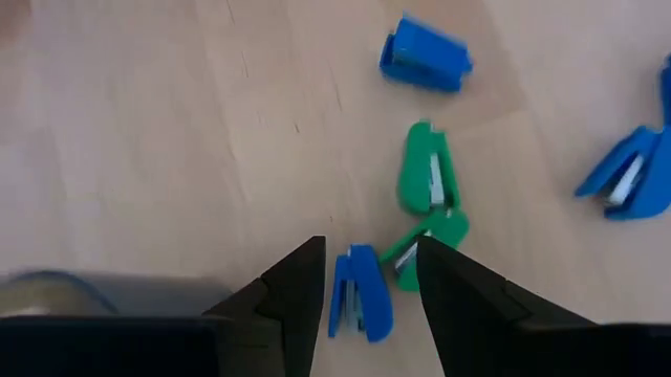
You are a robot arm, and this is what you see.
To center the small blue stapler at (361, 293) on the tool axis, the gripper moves 0.0 inches left and 1.2 inches down.
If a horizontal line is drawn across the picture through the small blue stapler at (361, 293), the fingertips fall above it.
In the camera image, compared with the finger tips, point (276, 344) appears lower.
